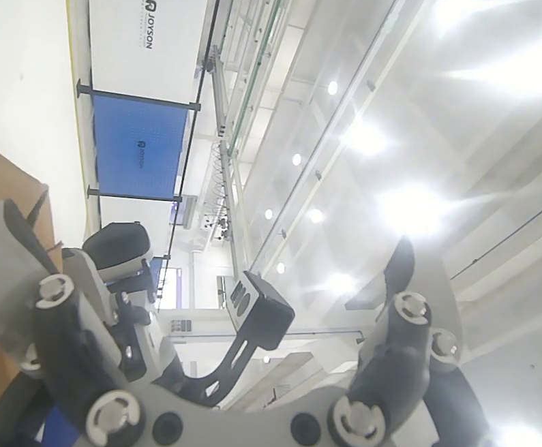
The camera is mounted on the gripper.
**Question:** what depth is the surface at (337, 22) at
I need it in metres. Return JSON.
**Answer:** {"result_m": 4.937}

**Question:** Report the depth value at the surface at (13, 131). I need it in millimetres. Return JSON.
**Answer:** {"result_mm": 290}

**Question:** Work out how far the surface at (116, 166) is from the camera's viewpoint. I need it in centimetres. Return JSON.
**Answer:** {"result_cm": 363.1}

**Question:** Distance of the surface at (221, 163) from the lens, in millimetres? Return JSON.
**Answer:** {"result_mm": 6782}

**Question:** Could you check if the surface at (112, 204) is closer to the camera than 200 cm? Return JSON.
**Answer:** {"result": false}

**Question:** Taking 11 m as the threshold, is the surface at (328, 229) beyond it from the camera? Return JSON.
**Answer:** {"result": false}

